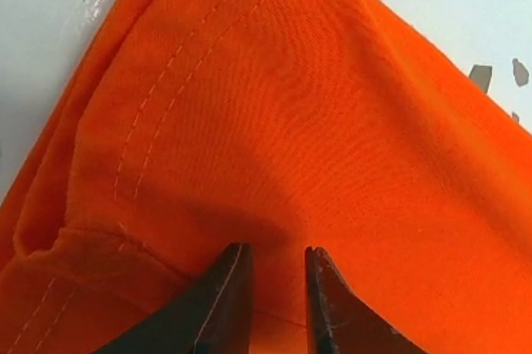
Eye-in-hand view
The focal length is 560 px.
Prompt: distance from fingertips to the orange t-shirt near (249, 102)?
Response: Around 1.6 in

